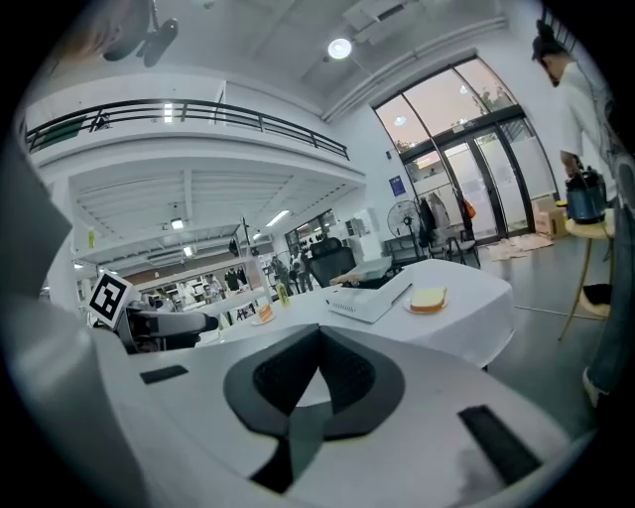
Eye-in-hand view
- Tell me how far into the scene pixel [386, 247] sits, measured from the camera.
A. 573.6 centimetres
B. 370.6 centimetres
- B. 370.6 centimetres
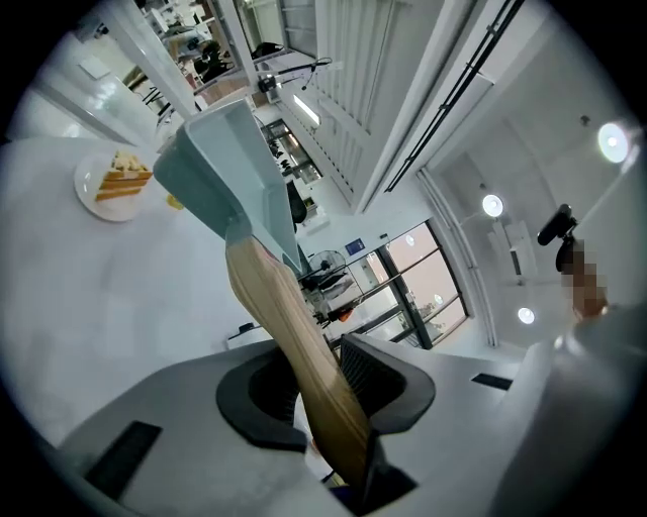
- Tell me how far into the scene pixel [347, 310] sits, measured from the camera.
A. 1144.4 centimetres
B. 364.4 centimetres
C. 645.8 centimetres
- B. 364.4 centimetres
